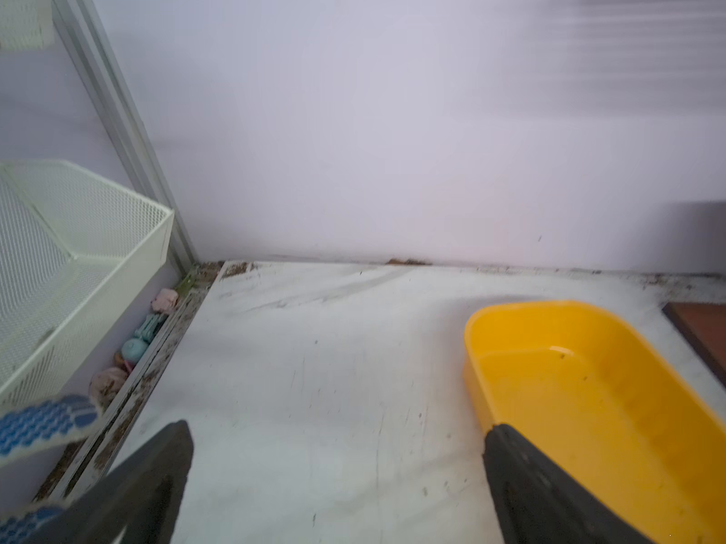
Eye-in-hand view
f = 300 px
Say the depth of the surface at (394, 239). [m] Roughly is fine. Return JSON. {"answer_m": 0.46}
What depth does the camera see the surface at (384, 504) at in m? Roughly is fine. Return JSON. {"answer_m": 0.26}
Compute the depth of the surface at (605, 112) in camera coordinates. [m] Roughly is fine. Return JSON. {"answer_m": 0.34}
Distance of the surface at (181, 89) from the lens in m? Roughly is fine. Return JSON. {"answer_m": 0.35}
Can you tell me whether the surface at (407, 341) or the surface at (438, 51) is closer to the camera? Return JSON. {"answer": "surface at (438, 51)"}
How far is it from the surface at (407, 341) over to the surface at (605, 112) in m? Roughly is fine. Return JSON. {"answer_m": 0.31}
Find the depth of the surface at (80, 512). [m] Roughly is fine. Return JSON. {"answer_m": 0.06}
I'm wondering how far the surface at (80, 512) is from the surface at (384, 504). [m] Roughly is fine. Return JSON. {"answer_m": 0.26}
